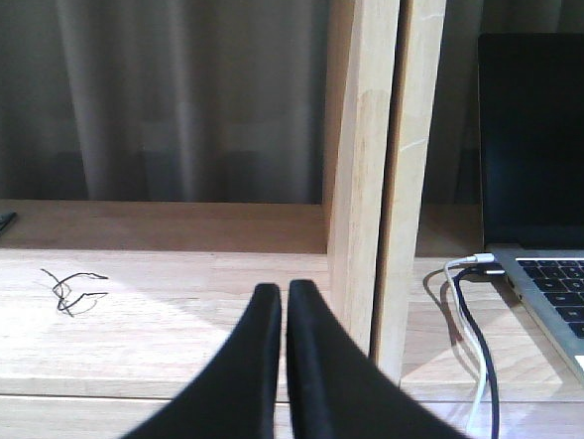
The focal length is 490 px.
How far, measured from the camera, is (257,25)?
0.576m

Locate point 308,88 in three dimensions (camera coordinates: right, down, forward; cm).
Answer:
(2.1, -16.3, 60.4)

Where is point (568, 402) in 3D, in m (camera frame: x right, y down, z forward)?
(0.181, 0.120, 0.335)

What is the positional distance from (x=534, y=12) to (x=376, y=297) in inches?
17.67

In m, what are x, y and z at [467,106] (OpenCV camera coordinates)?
(0.214, -0.137, 0.598)

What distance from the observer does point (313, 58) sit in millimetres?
590

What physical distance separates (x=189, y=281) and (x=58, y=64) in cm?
34.9

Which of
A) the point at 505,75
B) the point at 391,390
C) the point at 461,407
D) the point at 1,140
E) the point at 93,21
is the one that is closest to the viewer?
the point at 391,390

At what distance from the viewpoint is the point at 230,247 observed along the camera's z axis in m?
0.496

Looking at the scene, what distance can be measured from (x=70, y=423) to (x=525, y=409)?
1.016ft

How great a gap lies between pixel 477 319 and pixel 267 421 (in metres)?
0.370

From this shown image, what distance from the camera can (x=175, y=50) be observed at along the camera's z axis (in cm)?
58.0

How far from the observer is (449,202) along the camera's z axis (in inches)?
25.46

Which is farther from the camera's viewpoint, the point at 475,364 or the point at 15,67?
the point at 15,67

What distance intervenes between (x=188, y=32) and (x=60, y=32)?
6.07 inches

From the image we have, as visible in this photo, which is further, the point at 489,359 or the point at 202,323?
the point at 202,323

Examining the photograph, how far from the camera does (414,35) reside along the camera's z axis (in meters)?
0.241

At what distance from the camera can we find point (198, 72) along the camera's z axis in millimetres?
592

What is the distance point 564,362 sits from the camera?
1.159 feet

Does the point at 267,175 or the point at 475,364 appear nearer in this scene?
the point at 475,364

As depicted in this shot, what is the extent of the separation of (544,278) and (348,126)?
25.5 cm

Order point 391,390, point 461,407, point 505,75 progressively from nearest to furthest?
point 391,390 < point 461,407 < point 505,75

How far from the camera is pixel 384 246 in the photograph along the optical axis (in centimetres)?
29.5
